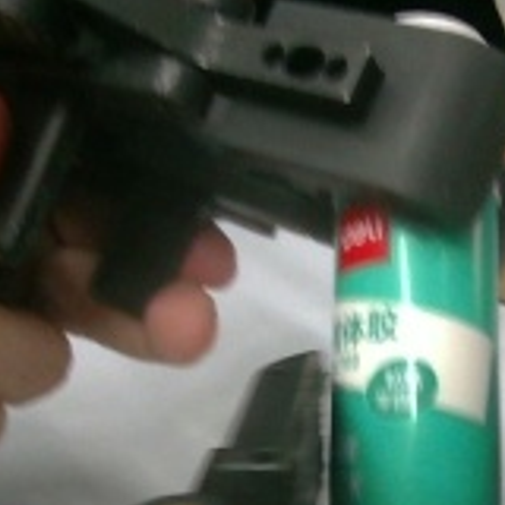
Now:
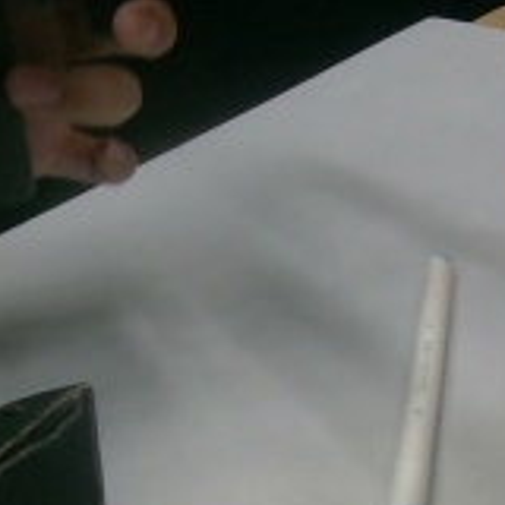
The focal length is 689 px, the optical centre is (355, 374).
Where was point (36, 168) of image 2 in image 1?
moved
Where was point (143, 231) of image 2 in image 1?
hidden
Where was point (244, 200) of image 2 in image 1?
hidden
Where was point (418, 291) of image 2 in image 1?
hidden
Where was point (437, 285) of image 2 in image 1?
hidden
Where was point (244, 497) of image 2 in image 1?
out of view
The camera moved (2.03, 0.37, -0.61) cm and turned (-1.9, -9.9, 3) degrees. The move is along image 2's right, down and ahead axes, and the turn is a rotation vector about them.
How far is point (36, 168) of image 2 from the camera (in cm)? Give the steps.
Same point in image 1: it moved, so can't triangulate
Depth ≈ 26.6 cm
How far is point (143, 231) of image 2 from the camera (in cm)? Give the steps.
Same point in image 1: hidden, so can't triangulate
Depth ≈ 42.4 cm
